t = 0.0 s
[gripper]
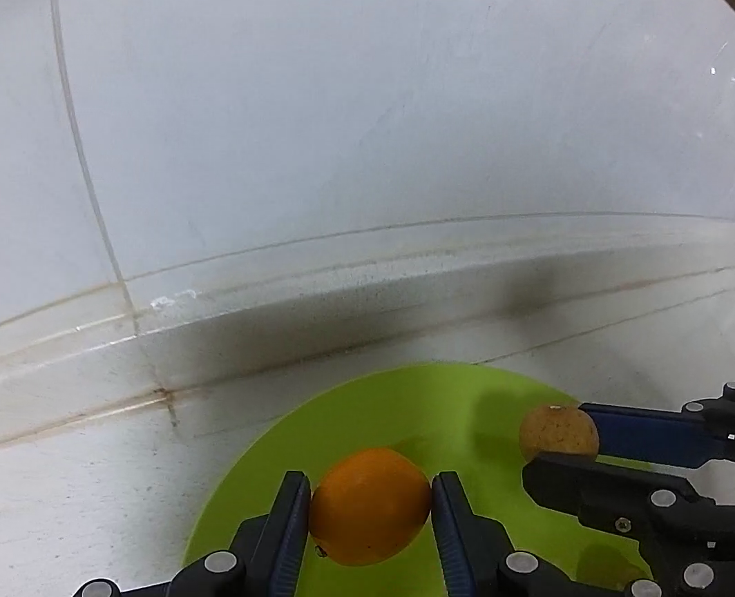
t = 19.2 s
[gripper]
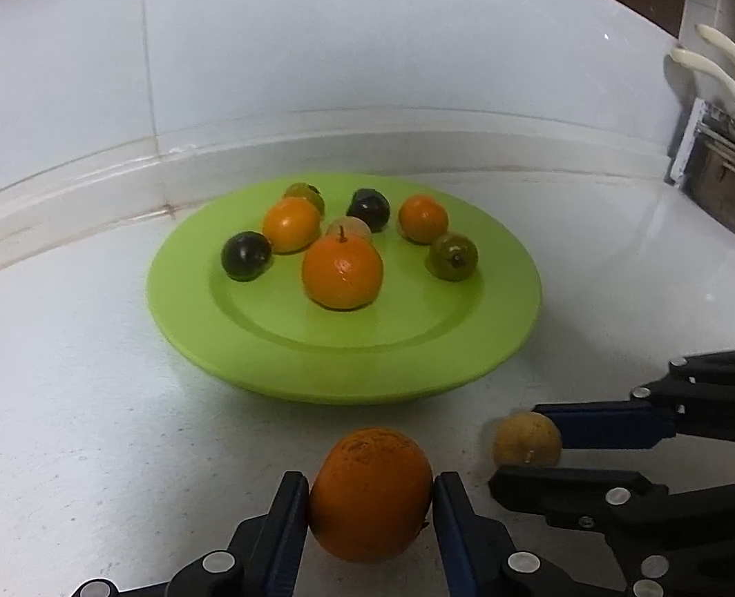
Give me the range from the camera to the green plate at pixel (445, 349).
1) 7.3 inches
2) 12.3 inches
1)
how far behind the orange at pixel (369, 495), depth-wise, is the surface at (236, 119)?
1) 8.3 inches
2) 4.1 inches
1)
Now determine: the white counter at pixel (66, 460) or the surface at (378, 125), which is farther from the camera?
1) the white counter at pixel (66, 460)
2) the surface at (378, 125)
2)
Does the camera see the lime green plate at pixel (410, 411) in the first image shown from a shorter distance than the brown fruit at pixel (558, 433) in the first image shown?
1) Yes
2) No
2)
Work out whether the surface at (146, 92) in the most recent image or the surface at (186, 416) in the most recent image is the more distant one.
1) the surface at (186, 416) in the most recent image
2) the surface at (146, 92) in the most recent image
2)
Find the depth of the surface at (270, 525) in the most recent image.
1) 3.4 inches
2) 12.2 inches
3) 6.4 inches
1)
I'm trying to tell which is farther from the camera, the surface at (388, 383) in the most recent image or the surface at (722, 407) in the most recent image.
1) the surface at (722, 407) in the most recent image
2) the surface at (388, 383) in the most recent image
2)
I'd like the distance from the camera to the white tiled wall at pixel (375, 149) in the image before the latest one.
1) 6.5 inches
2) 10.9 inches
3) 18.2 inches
1)
